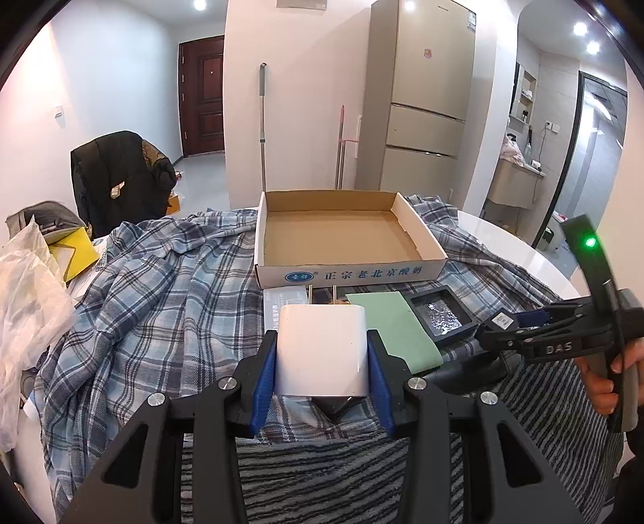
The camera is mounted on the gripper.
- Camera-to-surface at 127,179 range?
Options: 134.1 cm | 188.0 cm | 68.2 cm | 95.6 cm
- 95.6 cm
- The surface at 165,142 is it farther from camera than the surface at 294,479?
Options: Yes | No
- Yes
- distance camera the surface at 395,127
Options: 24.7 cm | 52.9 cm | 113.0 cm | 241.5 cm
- 113.0 cm
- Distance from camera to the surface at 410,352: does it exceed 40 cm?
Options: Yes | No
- No
